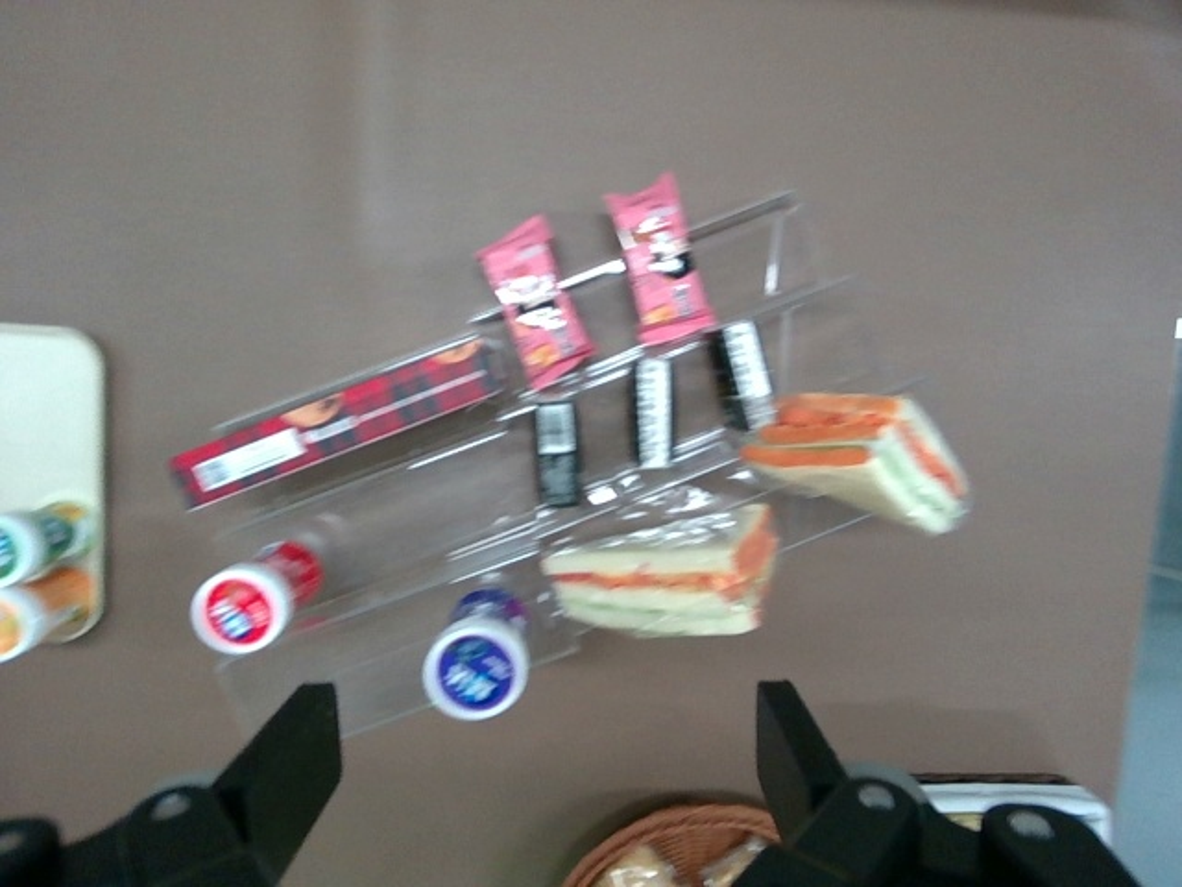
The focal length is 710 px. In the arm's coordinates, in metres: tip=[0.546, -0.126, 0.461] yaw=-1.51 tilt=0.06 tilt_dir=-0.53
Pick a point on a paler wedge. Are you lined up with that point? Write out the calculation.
Paler wedge: pixel (665, 570)
Where the gripper would land: (571, 485)
Gap right in the picture ≈ 0.054 m
Gap up in the picture ≈ -0.037 m
Picture right, in the arm's axes = (cos(yaw), sin(yaw)) = (cos(-1.51), sin(-1.51)) = (0.061, -0.998)
Picture up, in the arm's axes = (-sin(yaw), cos(yaw)) = (0.998, 0.061)
Move = gap right × picture right + gap up × picture up = 0.054 × (0.061, -0.998) + (-0.037) × (0.998, 0.061) = (-0.034, -0.056) m
Goal = tip + move = (0.546, -0.126) + (-0.034, -0.056) = (0.512, -0.182) m
Distance to move = √((-0.034)² + (-0.056)²) = 0.066 m
Lined up (within 0.02 m)? 0.066 ≥ 0.02, so no
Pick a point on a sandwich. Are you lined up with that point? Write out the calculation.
Sandwich: pixel (865, 449)
Where the gripper would land: (571, 485)
Gap right in the picture ≈ 0.158 m
Gap up in the picture ≈ 0.030 m
Picture right, in the arm's axes = (cos(yaw), sin(yaw)) = (cos(-1.51), sin(-1.51)) = (0.061, -0.998)
Picture up, in the arm's axes = (-sin(yaw), cos(yaw)) = (0.998, 0.061)
Move = gap right × picture right + gap up × picture up = 0.158 × (0.061, -0.998) + 0.030 × (0.998, 0.061) = (0.040, -0.156) m
Goal = tip + move = (0.546, -0.126) + (0.040, -0.156) = (0.586, -0.282) m
Distance to move = √(0.040² + (-0.156)²) = 0.161 m
Lined up (within 0.02 m)? 0.161 ≥ 0.02, so no
